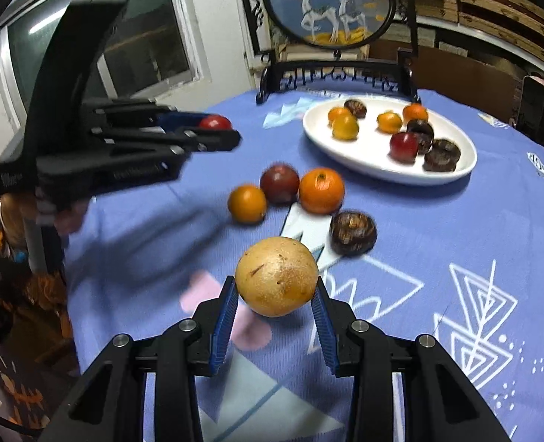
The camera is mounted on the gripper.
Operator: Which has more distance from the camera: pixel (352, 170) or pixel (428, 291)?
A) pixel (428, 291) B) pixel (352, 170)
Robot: B) pixel (352, 170)
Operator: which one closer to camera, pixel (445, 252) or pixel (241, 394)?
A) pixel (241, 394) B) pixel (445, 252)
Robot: A) pixel (241, 394)
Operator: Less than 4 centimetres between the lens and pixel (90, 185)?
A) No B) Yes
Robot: A) No
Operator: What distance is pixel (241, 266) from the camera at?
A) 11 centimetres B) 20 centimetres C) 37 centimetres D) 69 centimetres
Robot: A) 11 centimetres
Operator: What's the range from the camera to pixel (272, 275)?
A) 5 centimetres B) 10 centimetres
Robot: B) 10 centimetres
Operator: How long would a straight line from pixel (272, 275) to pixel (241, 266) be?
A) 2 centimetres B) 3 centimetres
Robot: A) 2 centimetres
